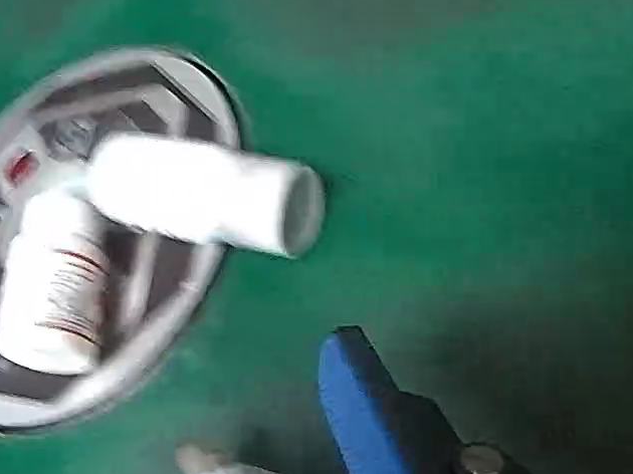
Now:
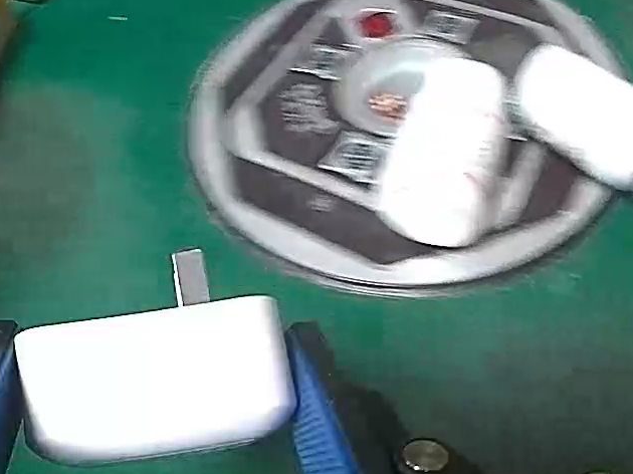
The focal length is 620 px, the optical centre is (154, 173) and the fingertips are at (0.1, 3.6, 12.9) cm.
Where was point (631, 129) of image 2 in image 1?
[194, 186]
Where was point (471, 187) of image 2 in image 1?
[53, 331]
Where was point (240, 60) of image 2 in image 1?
out of view
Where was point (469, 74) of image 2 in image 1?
[49, 207]
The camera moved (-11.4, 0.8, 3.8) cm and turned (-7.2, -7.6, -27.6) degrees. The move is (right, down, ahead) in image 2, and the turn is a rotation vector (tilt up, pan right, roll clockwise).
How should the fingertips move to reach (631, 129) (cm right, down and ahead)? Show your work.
Same point in image 1: (194, 186)
Lens distortion: too large to triangulate
Estimated depth ≈ 15.3 cm
Right of the camera ≈ 15.1 cm
Down from the camera ≈ -1.4 cm
Offset = (right, down, depth) − fingertips = (15.1, -1.4, 15.3) − (0.1, 3.6, 12.9) = (15.0, -5.0, 2.4) cm
Would the fingertips close on that exact spot? no
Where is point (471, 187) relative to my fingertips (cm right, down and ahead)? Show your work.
Same point in image 1: (53, 331)
Lens distortion: too large to triangulate
Estimated depth ≈ 16.4 cm
Right of the camera ≈ 9.3 cm
Down from the camera ≈ 0.4 cm
Offset = (right, down, depth) − fingertips = (9.3, 0.4, 16.4) − (0.1, 3.6, 12.9) = (9.2, -3.2, 3.5) cm
Would the fingertips close on that exact spot? no
